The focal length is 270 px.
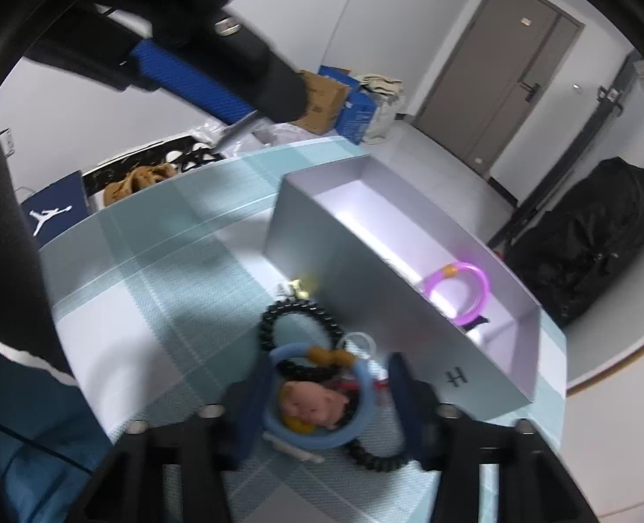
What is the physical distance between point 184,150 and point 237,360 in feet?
3.156

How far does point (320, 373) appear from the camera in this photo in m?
0.128

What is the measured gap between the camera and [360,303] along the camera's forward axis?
5.52 inches

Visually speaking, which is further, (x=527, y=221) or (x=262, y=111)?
(x=527, y=221)

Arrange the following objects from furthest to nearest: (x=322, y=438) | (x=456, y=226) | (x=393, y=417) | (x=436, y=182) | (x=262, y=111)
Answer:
(x=436, y=182), (x=456, y=226), (x=393, y=417), (x=322, y=438), (x=262, y=111)

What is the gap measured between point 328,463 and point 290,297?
9.7 centimetres

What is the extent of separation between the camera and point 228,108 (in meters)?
0.086

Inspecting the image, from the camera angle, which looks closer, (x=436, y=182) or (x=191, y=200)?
(x=191, y=200)

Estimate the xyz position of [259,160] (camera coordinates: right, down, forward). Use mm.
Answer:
(-61, -101, 250)

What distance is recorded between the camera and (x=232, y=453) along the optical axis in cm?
5.7

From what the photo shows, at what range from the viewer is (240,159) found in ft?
0.794

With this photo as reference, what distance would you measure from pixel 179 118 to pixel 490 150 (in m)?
2.271

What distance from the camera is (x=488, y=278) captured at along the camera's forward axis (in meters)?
0.176

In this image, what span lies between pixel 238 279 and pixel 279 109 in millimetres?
113

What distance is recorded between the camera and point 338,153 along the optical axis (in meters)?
0.316

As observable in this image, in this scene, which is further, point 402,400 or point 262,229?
point 262,229

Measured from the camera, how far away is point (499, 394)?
4.06 inches

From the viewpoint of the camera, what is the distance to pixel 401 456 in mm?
112

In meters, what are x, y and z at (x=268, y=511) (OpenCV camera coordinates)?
(-0.026, 0.111, 0.080)

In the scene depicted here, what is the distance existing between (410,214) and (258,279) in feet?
0.403

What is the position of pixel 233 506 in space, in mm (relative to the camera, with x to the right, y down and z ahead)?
(-41, 106, 77)

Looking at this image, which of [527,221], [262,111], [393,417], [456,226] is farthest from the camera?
[527,221]

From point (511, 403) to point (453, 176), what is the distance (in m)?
1.923
